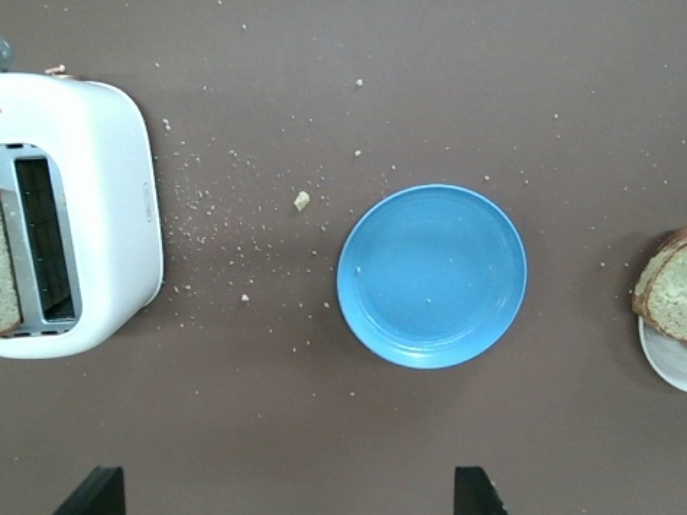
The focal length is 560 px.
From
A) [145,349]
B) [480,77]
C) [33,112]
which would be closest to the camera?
[33,112]

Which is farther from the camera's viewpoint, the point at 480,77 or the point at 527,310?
the point at 527,310

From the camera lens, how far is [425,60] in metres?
0.56

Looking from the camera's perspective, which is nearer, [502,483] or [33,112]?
[33,112]

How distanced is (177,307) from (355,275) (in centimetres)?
19.6

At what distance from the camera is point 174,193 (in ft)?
1.89

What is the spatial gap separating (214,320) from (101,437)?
197mm

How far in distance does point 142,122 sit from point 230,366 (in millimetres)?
275

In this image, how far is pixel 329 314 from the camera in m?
0.61

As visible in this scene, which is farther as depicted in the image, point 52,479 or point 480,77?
point 52,479

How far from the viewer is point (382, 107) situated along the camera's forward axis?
568mm

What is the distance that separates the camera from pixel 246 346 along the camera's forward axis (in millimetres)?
616

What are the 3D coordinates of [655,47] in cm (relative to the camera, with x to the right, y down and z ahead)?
(31.1, -21.0, 56.7)

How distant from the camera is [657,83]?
57.5cm

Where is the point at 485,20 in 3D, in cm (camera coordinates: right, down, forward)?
(13.8, -23.1, 55.4)

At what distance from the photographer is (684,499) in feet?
2.24

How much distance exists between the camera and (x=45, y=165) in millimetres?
427

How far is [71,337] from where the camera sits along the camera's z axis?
1.429ft

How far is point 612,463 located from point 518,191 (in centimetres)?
35.1

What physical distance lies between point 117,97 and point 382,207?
0.892 ft

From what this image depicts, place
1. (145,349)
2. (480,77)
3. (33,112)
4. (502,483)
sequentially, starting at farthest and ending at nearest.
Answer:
(502,483) → (145,349) → (480,77) → (33,112)

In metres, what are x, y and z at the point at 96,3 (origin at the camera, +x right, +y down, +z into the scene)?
(-0.238, -0.244, 0.533)

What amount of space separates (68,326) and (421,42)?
41.5 cm
